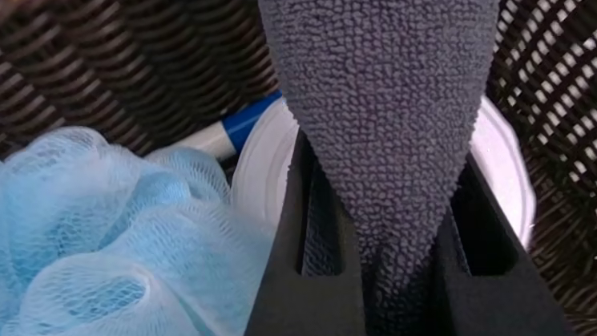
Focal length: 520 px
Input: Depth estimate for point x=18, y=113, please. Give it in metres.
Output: 0.191
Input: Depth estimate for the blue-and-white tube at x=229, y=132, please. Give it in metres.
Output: 0.231
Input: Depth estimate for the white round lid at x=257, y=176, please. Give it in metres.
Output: 0.190
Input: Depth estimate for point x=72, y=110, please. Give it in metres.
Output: 0.201
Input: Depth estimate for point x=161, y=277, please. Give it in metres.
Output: 0.117
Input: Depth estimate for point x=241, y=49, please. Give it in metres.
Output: 0.214
